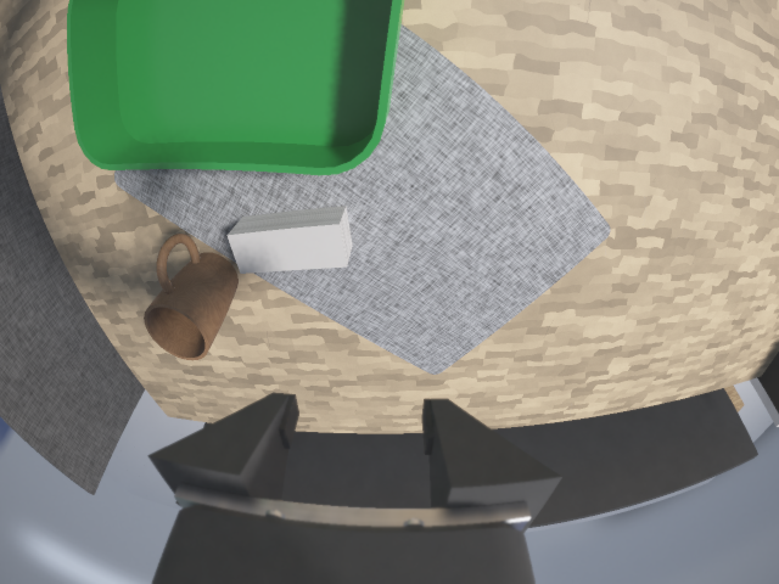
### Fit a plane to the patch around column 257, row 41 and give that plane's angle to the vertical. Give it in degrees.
90

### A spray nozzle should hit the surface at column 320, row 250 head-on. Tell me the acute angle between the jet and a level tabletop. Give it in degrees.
90

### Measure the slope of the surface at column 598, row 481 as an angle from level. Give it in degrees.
90

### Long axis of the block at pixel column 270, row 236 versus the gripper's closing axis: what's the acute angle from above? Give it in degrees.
6

